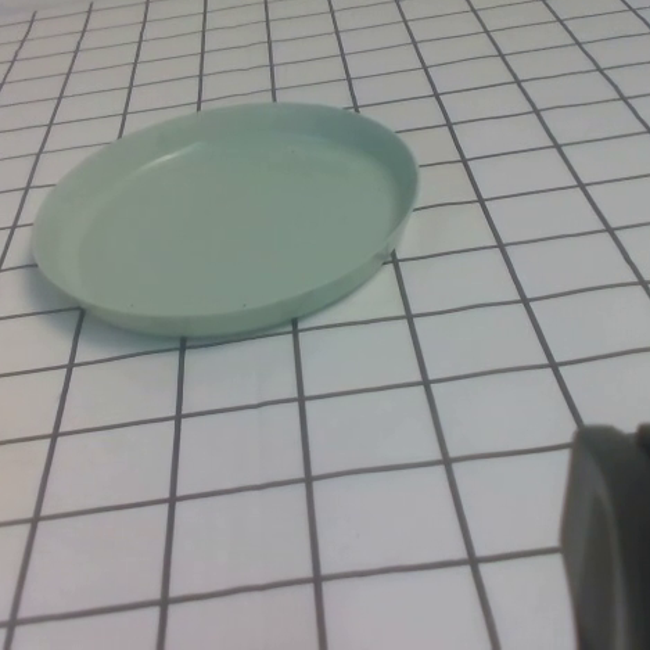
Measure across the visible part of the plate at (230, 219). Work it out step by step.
Actual size ≈ 18.6 cm
Edge pixels: (37, 263), (416, 179)
Size in pixels = √((416 - 37)² + (263 - 179)²) = 388 px
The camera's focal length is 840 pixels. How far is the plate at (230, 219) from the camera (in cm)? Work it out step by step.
Depth = focal length · actual size / size in pixels = 840 · 18.6 / 388 = 40.3 cm
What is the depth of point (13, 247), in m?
0.44
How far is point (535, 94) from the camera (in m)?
0.49
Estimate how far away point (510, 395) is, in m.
0.33
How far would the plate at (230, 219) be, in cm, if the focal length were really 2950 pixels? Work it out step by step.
Depth = focal length · actual size / size in pixels = 2950 · 18.6 / 388 = 141.4 cm
